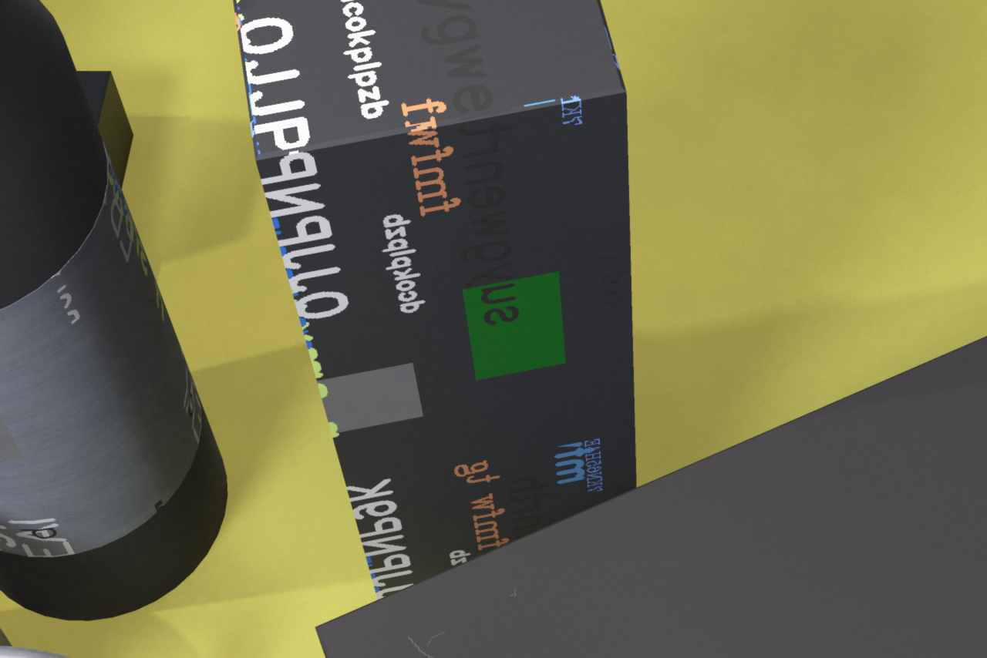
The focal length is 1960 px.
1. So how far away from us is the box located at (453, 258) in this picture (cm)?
about 42.1 cm
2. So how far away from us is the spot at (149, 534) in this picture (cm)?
about 53.5 cm
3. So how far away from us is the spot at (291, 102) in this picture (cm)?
about 39.0 cm
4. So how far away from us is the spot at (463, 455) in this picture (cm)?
about 48.9 cm
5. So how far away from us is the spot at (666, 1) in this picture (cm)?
about 67.4 cm
